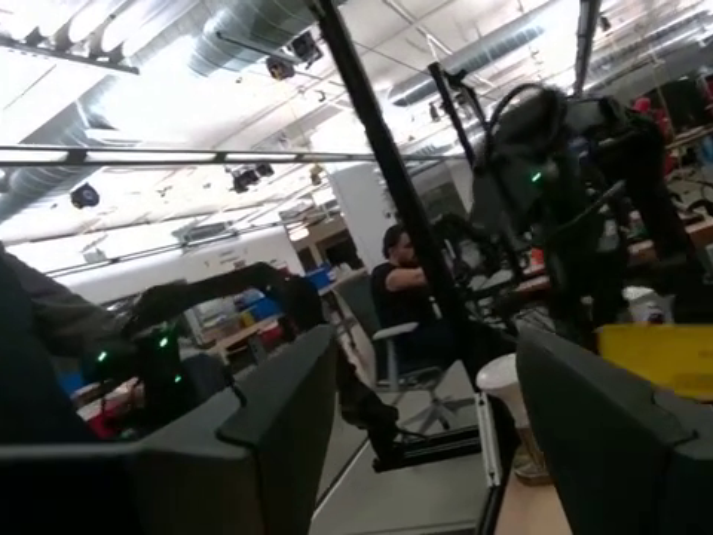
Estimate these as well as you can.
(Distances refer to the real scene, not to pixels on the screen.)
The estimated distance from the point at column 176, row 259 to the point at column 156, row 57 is 2.52 m.
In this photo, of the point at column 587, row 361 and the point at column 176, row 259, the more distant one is the point at column 176, row 259.
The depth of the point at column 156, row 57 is 2.93 m.
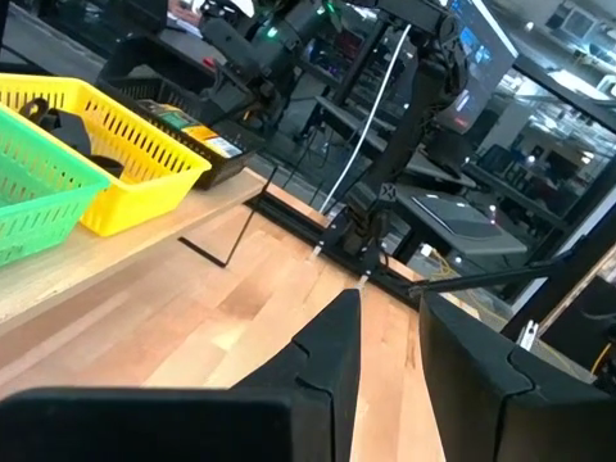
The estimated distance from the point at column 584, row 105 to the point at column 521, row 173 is 0.67 m.
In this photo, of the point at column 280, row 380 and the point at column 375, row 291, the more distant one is the point at column 375, row 291.
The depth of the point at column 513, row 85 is 3.13 m.
